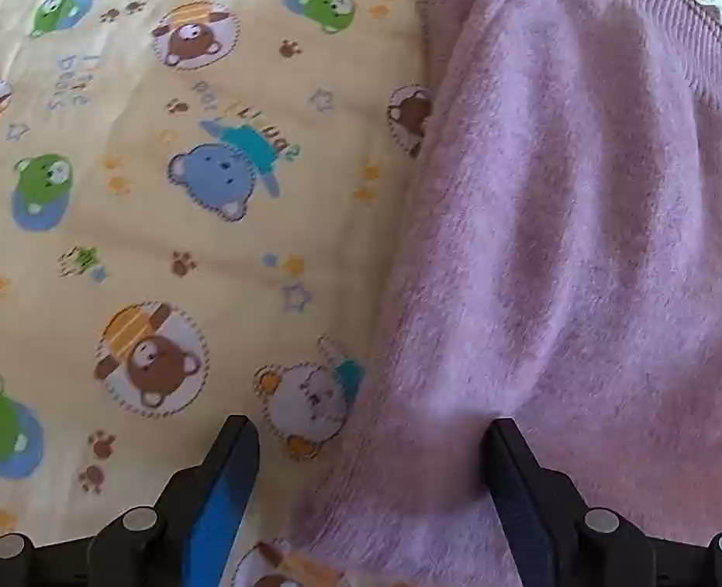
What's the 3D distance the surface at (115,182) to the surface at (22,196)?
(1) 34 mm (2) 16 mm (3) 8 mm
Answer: 1
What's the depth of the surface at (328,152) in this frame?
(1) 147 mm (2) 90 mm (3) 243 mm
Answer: 1
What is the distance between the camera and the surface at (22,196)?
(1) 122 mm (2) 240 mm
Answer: 1
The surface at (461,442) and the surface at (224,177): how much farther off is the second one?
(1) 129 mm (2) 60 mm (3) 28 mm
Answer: 3
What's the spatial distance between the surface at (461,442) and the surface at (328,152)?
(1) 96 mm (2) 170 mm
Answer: 1
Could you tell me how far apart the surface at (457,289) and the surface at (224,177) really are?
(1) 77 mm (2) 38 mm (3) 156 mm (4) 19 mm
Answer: 1
